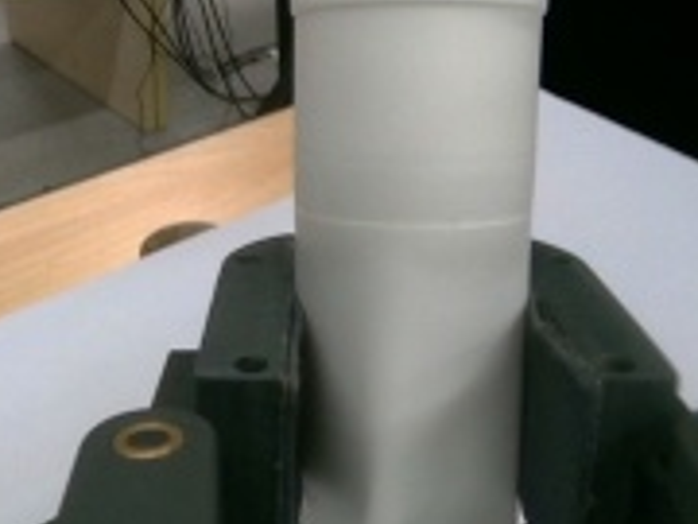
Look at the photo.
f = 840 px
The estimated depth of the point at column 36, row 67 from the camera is 184.6 cm.
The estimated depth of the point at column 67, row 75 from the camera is 180.8 cm.
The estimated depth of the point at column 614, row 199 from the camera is 43.6 cm.
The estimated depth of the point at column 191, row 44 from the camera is 165.5 cm.
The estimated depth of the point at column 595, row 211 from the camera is 42.4 cm.
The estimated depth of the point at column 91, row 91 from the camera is 175.8 cm.
